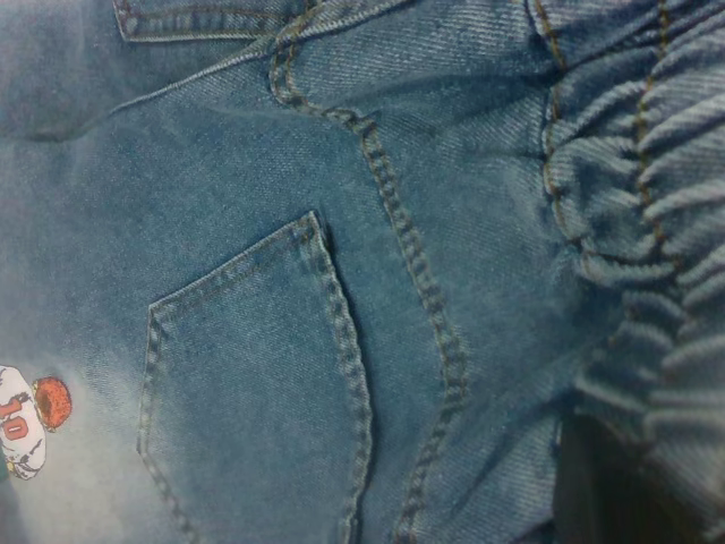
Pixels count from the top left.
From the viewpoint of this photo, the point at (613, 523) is 3.5 in away.
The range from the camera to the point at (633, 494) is 3.7 in.
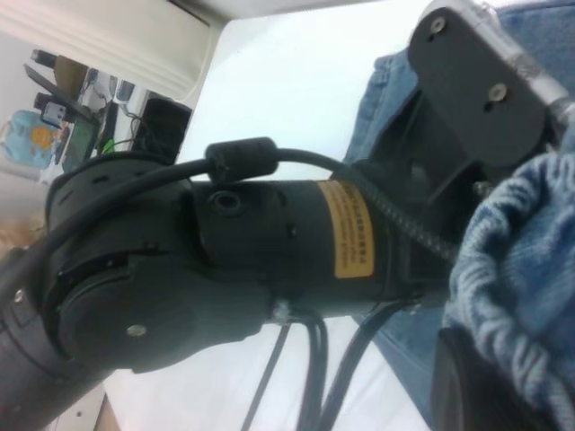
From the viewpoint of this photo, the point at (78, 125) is 83.9 in away.
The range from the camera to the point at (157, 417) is 26.4 in.
